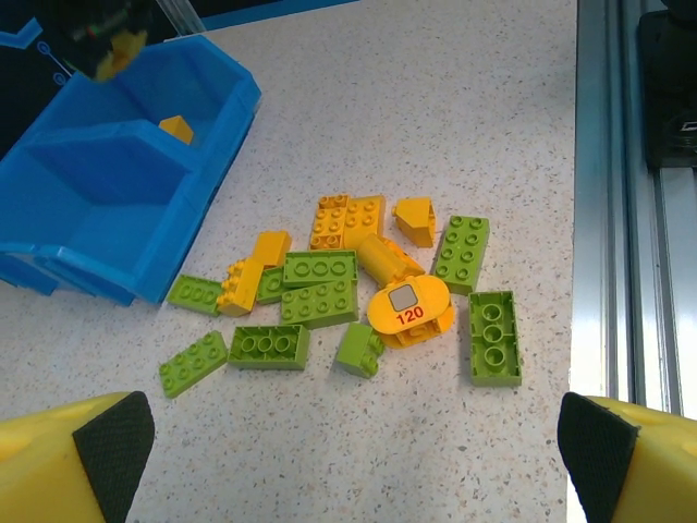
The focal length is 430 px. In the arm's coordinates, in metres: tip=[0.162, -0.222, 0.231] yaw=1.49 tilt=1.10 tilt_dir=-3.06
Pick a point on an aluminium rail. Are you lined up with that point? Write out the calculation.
Aluminium rail: pixel (626, 218)
Going straight down, the gripper lands at: (462, 505)
Gap right in the image ~ 0.156 m
Gap up in the image ~ 0.194 m
Image right, in the arm's axes = (cos(yaw), sin(yaw)) = (cos(1.49), sin(1.49)) = (0.081, 0.997)
Image up, in the arm's axes = (-sin(yaw), cos(yaw)) = (-0.997, 0.081)
Move = gap right * image right + gap up * image up = 0.156 * (0.081, 0.997) + 0.194 * (-0.997, 0.081) = (-0.181, 0.171) m
Goal = tip + move = (0.162, -0.222) + (-0.181, 0.171) = (-0.019, -0.051) m
Distance to move = sqrt((-0.181)**2 + 0.171**2) = 0.249 m
Lined up (within 0.02 m)? 0.249 >= 0.02, so no
